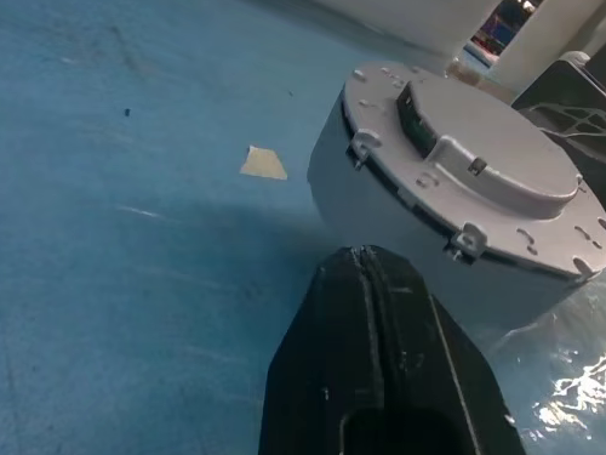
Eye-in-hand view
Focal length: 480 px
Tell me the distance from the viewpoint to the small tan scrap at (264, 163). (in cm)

roughly 24.1cm

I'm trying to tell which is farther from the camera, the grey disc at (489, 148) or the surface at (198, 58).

the surface at (198, 58)

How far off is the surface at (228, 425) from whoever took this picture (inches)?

roughly 4.9in

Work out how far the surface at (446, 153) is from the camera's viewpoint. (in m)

roughly 0.117m

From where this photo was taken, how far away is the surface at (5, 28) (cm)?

roughly 21.6cm

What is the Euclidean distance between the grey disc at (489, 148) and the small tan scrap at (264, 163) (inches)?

roughly 5.5in

